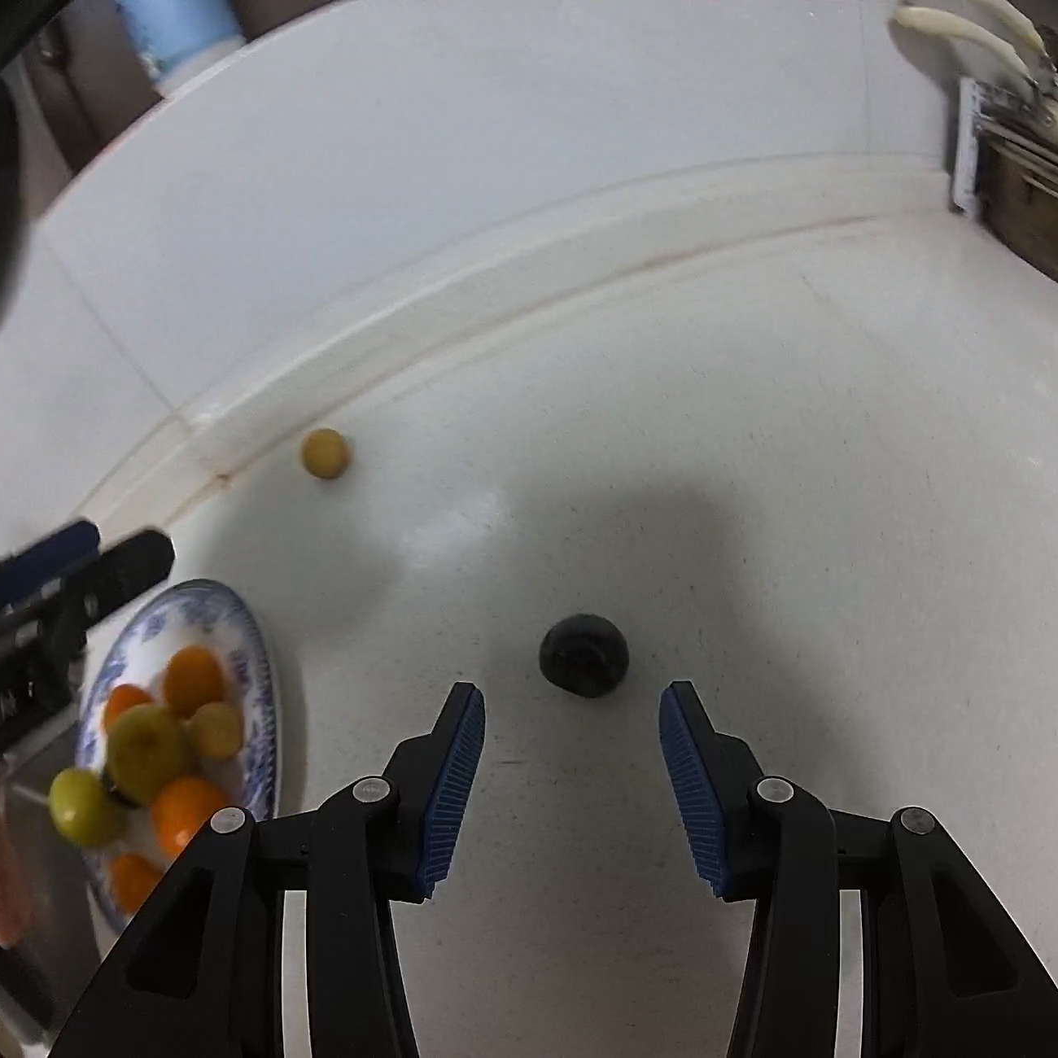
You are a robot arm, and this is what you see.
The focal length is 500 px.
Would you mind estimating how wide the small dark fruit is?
Approx. 0.028m.
